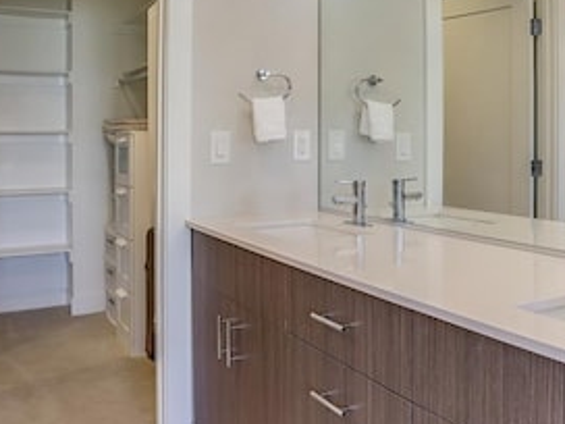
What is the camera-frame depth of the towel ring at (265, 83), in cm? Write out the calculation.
Opposite edges: (238, 93), (292, 92)
Actual size across the view ≈ 21.1 cm
Size in pixels = sqrt((292 - 238)^2 + (93 - 92)^2) = 54 px
Focal length ≈ 650 px
Depth = focal length * actual size / size in pixels = 650 * 21.1 / 54 = 254.0 cm
